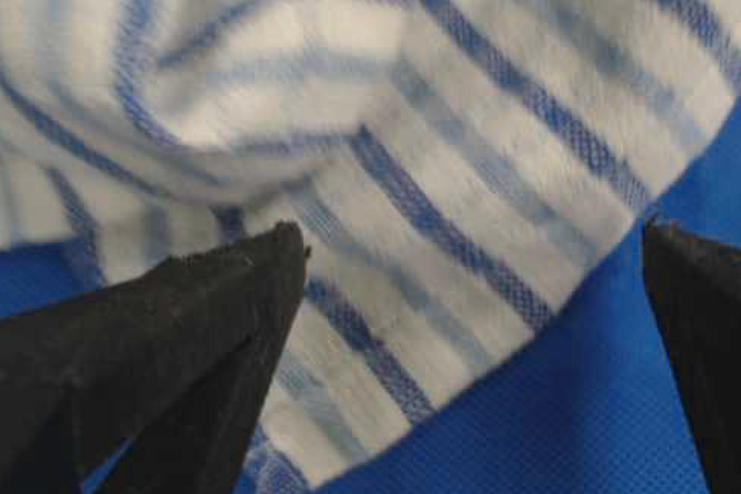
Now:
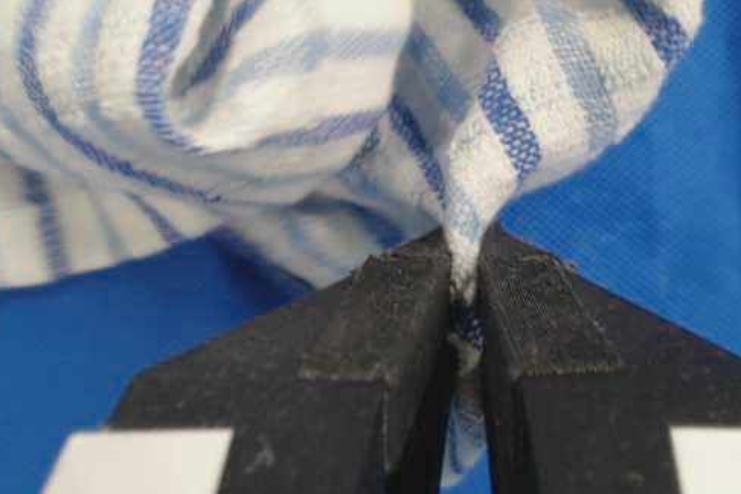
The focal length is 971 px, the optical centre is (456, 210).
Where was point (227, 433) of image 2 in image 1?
moved
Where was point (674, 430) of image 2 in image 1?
moved
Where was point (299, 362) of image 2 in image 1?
on the gripper
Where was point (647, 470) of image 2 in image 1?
on the gripper
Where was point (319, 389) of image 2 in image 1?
on the gripper
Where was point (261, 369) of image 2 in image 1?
on the gripper
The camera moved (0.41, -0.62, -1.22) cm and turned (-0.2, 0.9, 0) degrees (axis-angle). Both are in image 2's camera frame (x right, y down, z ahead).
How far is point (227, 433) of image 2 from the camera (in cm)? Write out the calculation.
Same point in image 1: it moved, so can't triangulate
Estimated depth ≈ 8.3 cm
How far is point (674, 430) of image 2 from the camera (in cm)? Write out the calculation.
Same point in image 1: it moved, so can't triangulate
Estimated depth ≈ 8.5 cm
